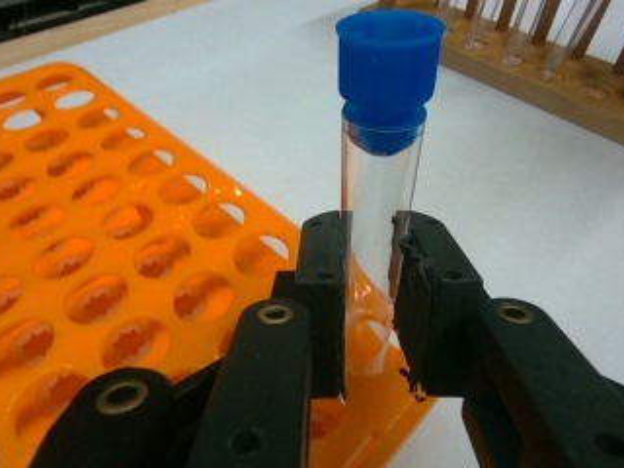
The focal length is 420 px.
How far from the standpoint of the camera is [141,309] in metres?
0.12

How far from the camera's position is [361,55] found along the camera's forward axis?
5.5 centimetres

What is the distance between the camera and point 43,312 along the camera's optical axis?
0.409 feet

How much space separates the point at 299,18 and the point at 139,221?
298 mm

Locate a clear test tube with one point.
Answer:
[381, 209]

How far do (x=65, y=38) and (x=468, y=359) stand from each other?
46.2 cm

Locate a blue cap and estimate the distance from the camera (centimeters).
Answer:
[389,75], 5.5 centimeters

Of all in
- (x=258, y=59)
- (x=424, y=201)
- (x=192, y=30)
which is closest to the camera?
(x=424, y=201)

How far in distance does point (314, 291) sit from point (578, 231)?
18.5cm

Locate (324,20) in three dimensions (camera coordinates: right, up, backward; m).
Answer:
(0.012, 0.190, -0.376)

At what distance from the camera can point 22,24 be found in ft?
5.78

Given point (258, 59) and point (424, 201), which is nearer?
point (424, 201)

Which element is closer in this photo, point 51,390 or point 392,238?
point 392,238

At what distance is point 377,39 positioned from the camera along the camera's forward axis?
0.177 feet

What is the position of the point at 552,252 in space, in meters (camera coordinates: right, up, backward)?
(0.116, -0.009, -0.198)

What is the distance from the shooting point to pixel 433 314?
0.08m

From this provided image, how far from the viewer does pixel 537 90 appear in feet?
0.90

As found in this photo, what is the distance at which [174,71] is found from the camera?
0.32 m

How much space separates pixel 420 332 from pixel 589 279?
0.490 ft
